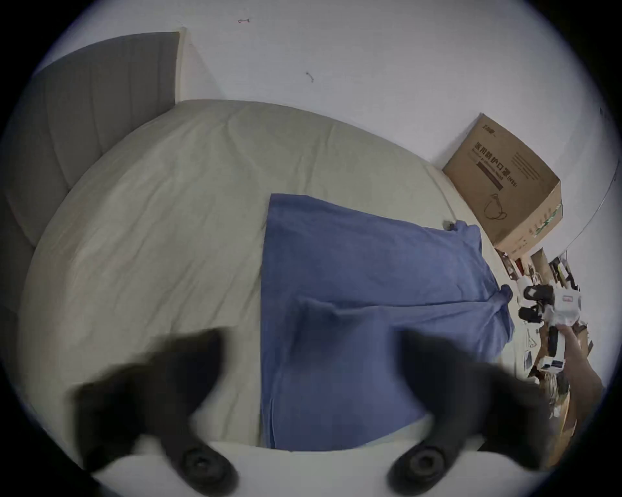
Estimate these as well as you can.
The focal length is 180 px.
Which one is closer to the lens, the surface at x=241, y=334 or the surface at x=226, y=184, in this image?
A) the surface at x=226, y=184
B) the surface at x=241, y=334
B

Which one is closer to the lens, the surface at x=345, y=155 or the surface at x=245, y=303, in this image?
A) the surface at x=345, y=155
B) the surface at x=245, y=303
B

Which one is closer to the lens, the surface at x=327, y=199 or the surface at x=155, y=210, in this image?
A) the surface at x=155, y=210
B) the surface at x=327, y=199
A

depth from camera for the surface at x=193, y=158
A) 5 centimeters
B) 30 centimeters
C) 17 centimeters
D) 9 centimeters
B

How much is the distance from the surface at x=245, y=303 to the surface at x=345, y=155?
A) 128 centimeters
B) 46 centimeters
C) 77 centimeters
B

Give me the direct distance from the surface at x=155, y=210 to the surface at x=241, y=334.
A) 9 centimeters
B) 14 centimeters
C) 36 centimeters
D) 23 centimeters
D

